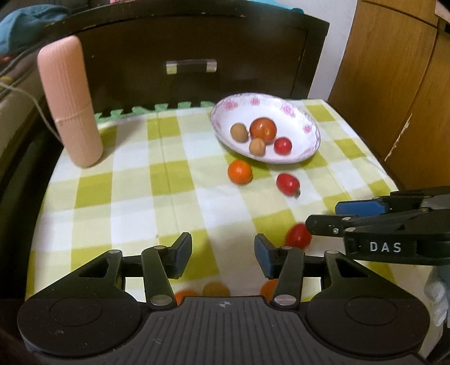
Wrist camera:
the cherry tomato width estimate	0.03 m
camera-nearest of the tall pink ribbed bottle and the white flowered bowl	the tall pink ribbed bottle
line length the tall pink ribbed bottle near column 70, row 104 to the cherry tomato near column 287, row 183	0.29 m
